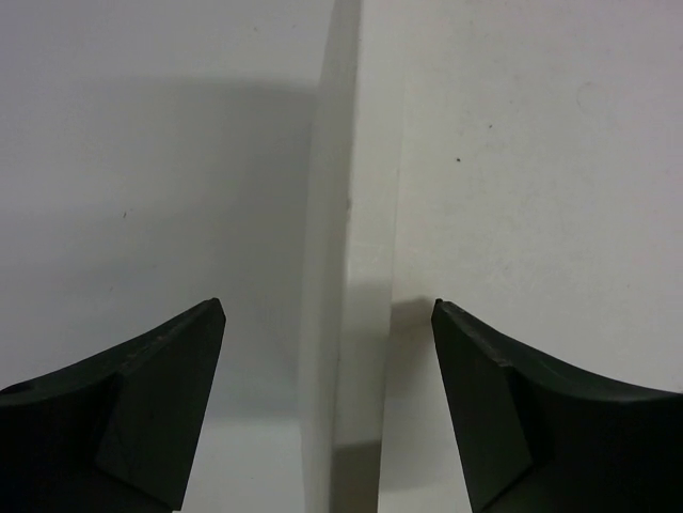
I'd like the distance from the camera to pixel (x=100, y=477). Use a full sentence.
The camera sees pixel (x=100, y=477) at a depth of 3.0 in.
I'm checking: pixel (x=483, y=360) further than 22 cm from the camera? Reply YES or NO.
NO.
